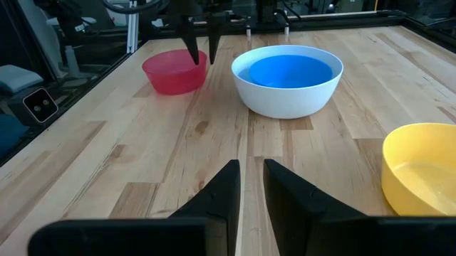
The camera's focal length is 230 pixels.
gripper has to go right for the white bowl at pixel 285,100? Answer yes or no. yes
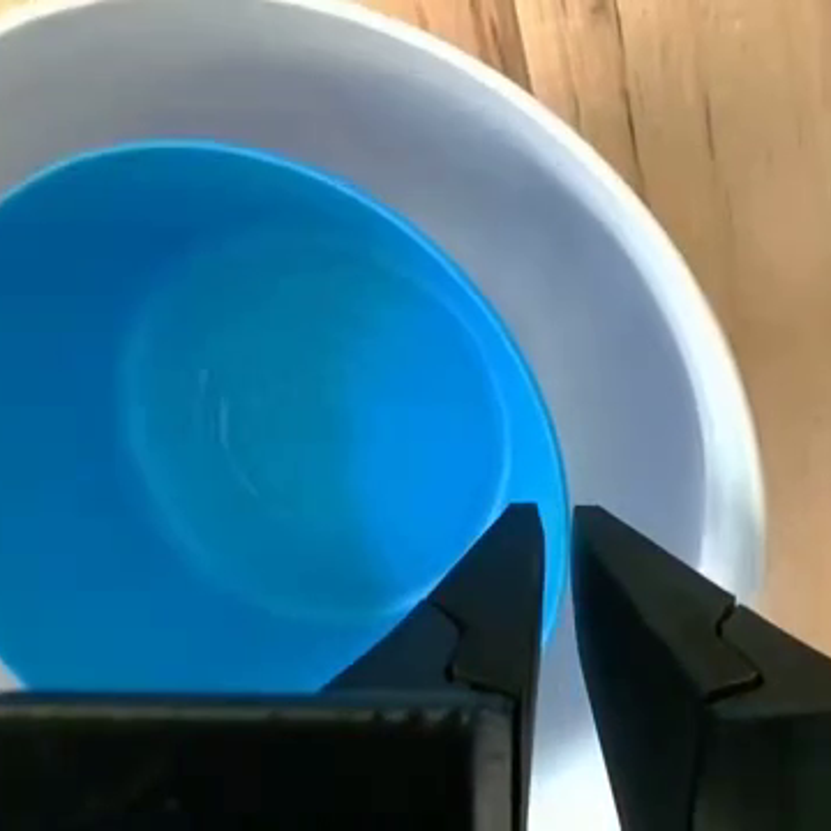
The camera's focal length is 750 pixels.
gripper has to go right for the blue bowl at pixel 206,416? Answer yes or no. no
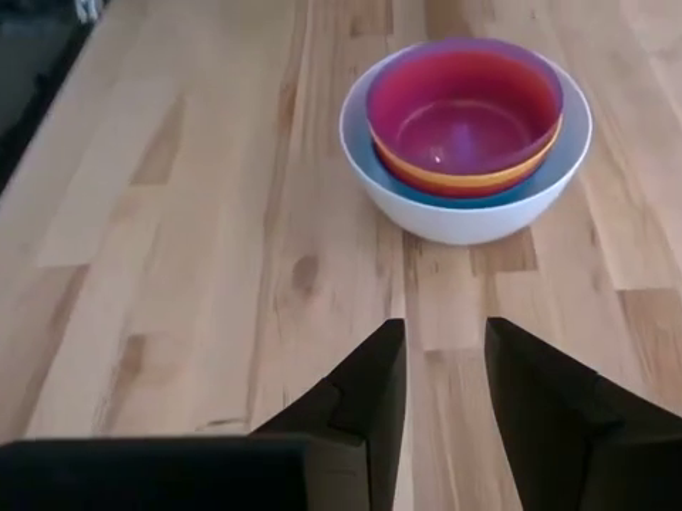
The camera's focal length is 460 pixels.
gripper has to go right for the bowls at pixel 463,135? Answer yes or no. yes
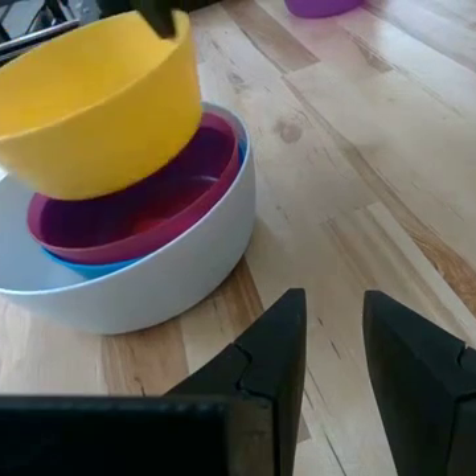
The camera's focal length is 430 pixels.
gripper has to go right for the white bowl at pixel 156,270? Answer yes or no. no
